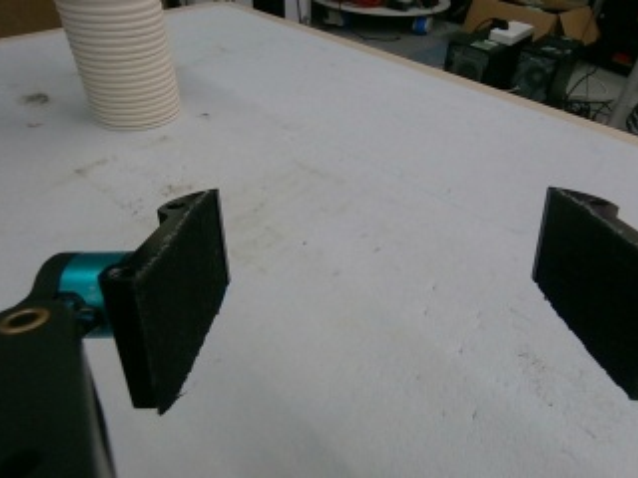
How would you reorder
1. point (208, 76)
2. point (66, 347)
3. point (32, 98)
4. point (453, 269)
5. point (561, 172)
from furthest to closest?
point (208, 76) → point (32, 98) → point (561, 172) → point (453, 269) → point (66, 347)

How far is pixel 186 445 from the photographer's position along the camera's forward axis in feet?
0.581

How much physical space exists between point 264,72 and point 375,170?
0.717 ft

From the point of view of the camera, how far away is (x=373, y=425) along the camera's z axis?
0.600 feet

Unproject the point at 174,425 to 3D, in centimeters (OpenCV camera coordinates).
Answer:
(-6.0, 7.7, 18.3)

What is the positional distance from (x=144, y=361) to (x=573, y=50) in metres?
1.909

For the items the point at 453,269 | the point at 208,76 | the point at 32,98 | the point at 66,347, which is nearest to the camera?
the point at 66,347

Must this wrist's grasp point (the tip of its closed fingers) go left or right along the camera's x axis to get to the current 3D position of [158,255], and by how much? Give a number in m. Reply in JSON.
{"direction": "left", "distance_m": 0.045}

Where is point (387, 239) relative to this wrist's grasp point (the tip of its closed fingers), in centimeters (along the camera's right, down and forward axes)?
(2.7, -0.6, 15.9)

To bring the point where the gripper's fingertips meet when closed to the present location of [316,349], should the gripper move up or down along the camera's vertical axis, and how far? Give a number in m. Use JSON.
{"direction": "down", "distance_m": 0.047}

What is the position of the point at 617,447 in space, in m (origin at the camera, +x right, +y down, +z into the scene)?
(0.127, 0.089, 0.175)

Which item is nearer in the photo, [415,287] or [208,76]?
[415,287]

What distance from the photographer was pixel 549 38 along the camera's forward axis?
5.333 feet

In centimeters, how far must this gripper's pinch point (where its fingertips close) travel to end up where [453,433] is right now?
11.0

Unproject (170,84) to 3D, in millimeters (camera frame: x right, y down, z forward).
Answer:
(-125, -131, 374)

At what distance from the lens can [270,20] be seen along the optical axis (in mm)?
625

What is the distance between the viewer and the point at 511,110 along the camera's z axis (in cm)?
41.9

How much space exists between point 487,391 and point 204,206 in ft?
0.520

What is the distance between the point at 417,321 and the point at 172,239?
0.543ft

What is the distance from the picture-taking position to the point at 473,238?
10.82 inches

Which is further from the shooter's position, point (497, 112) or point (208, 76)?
point (208, 76)

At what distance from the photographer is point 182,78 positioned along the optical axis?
0.455 metres

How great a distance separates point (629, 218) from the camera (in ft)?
0.965

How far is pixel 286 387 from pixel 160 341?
12.8cm

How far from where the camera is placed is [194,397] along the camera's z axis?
0.631 ft

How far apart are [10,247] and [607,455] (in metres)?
0.323

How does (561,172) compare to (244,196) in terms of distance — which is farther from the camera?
(561,172)
